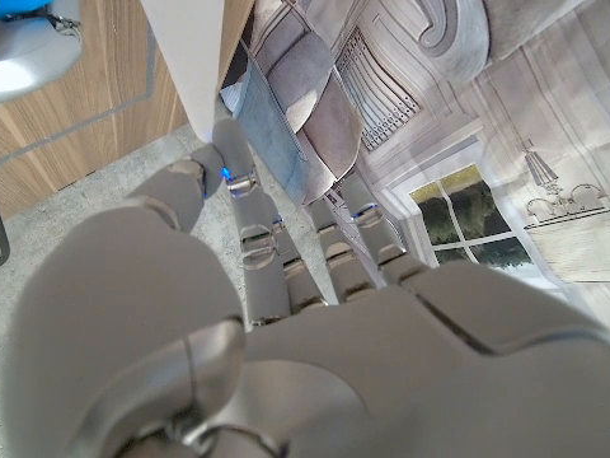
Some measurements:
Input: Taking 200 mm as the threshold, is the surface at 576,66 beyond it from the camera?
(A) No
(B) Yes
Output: B
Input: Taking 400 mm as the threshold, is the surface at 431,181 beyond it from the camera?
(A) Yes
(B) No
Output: A
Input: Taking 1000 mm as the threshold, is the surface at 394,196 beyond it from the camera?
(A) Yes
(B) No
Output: B
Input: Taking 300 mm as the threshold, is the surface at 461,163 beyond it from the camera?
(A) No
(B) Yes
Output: B
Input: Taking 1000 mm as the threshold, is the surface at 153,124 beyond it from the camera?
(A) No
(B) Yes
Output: A
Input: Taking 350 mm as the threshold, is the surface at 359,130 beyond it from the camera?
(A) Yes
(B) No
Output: A
